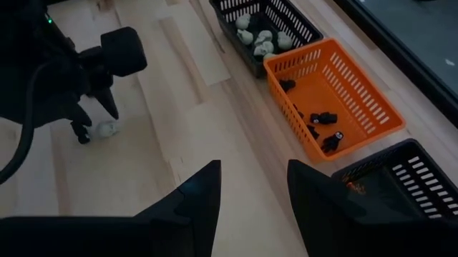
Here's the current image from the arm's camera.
A puck slides from the orange basket at pixel (x=334, y=89) horizontally toward the left border of the image. Will it go over the image's central vertical line?
yes

If I pad the canvas so the orange basket at pixel (x=334, y=89) ends up centred, which side needs no padding, left or right?
left

